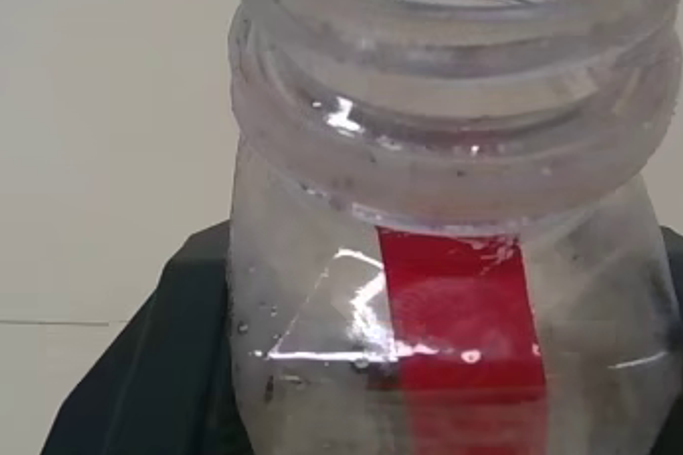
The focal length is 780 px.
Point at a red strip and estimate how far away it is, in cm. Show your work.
Location: (470, 368)
Edge pixels: (412, 435), (545, 424)
Size in pixels = √((545 - 412)² + (435 - 424)²) = 133 px
Actual size ≈ 1.0 cm
Distance = focal length × actual size / size in pixels = 780 × 1.0 / 133 = 5.9 cm
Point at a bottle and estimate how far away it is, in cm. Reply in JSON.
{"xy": [387, 171], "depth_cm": 6.0}
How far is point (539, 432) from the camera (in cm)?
6.1
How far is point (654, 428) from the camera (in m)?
0.067
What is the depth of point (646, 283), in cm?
6.7
